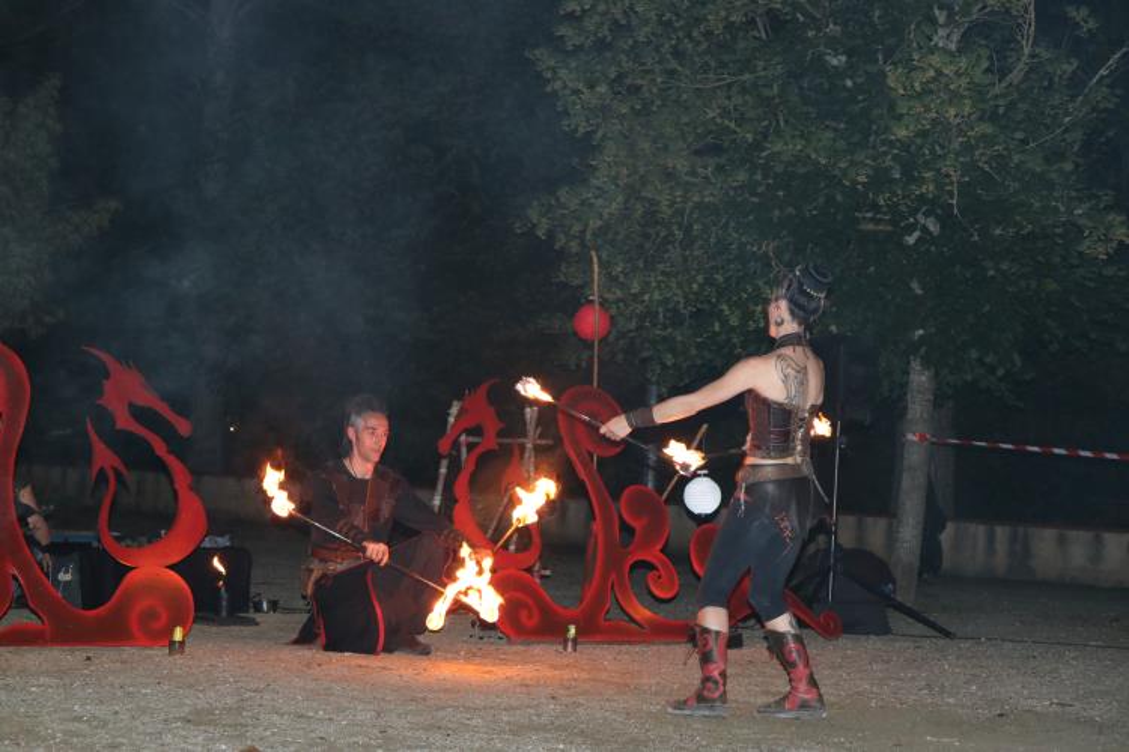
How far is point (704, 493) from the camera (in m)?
10.883
